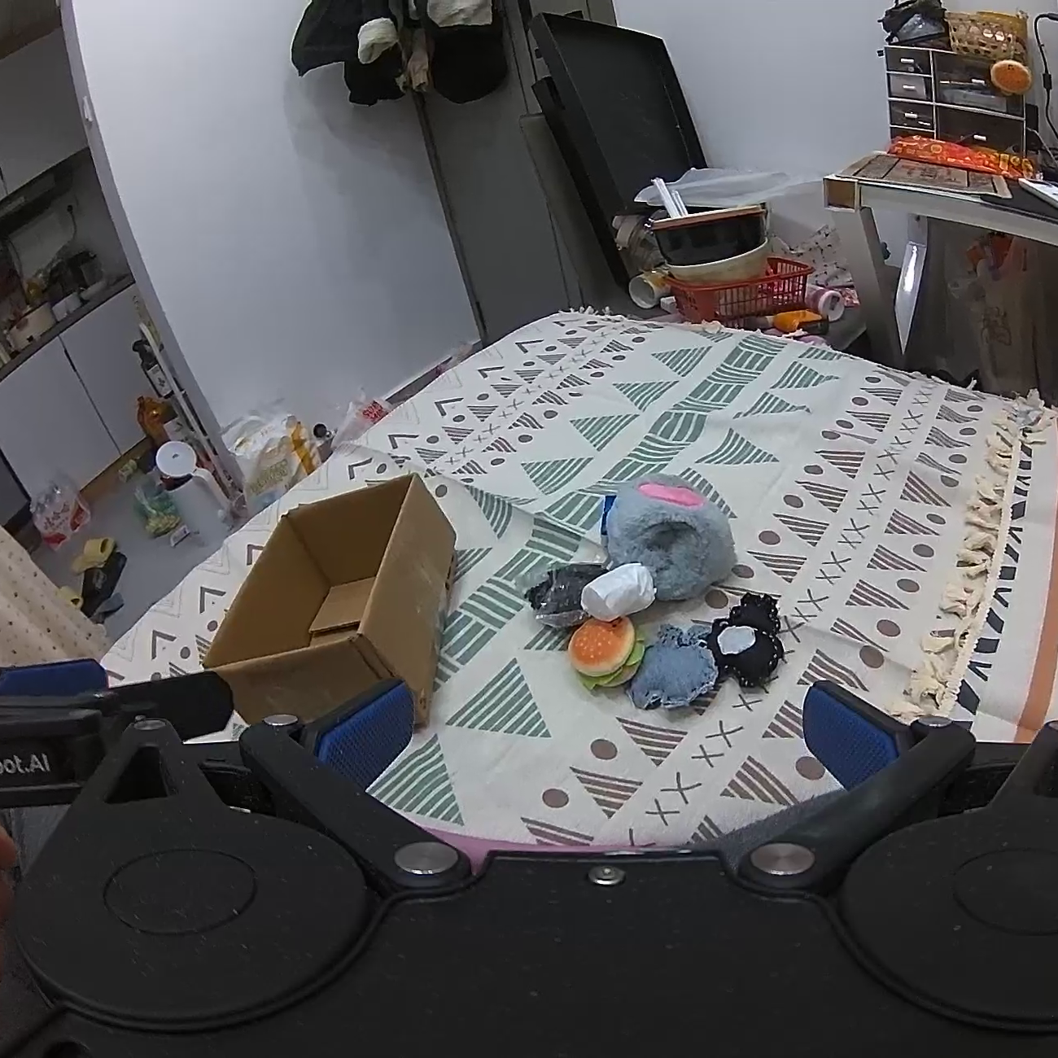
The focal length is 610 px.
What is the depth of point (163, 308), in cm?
111.0
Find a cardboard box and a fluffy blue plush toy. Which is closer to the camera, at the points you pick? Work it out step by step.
Cardboard box: at (342, 601), depth ≈ 53.0 cm
Fluffy blue plush toy: at (667, 526), depth ≈ 41.3 cm
Comparison: 41.3 < 53.0
Closer: fluffy blue plush toy
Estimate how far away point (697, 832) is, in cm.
30.8
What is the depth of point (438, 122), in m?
1.403
